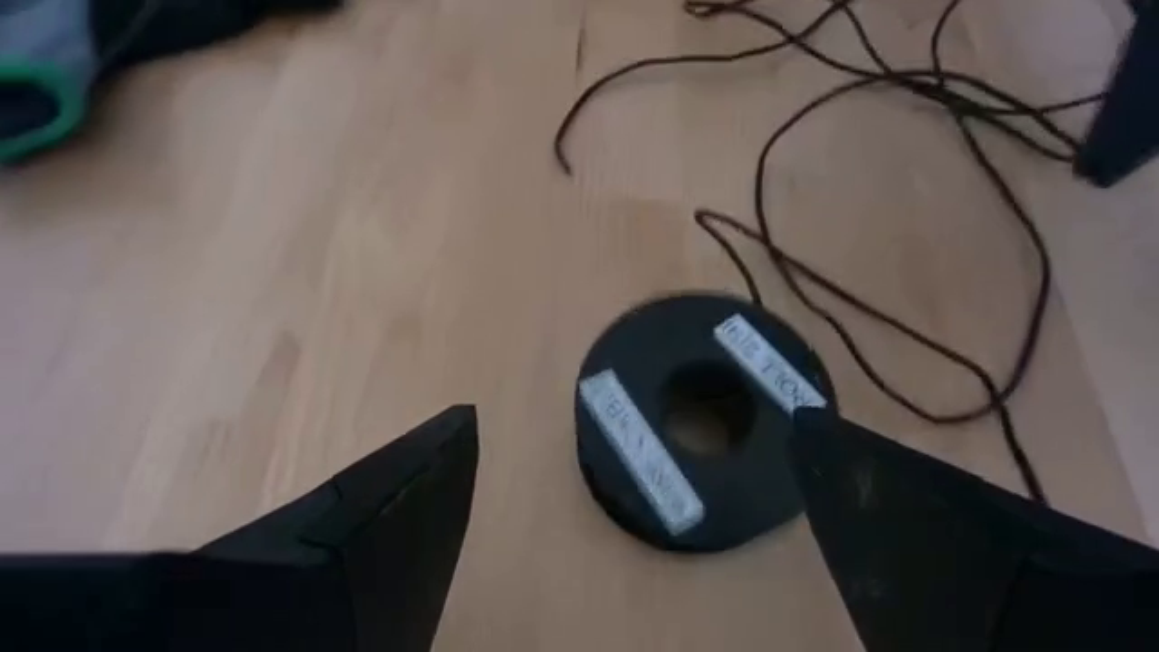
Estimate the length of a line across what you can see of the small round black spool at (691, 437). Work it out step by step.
Real span ≈ 7.2 cm
Edges: (656, 546), (736, 300)
Span in the image = √((736 − 656)² + (546 − 300)²) = 259 px
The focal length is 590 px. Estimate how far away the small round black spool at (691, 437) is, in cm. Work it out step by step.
Distance = focal length × real span ÷ span in the image = 590 × 7.2 ÷ 259 = 16.4 cm
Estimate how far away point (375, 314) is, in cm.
20.8
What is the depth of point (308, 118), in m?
0.253
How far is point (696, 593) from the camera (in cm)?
16.4
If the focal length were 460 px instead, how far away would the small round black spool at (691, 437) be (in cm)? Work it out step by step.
Distance = focal length × real span ÷ span in the image = 460 × 7.2 ÷ 259 = 12.8 cm
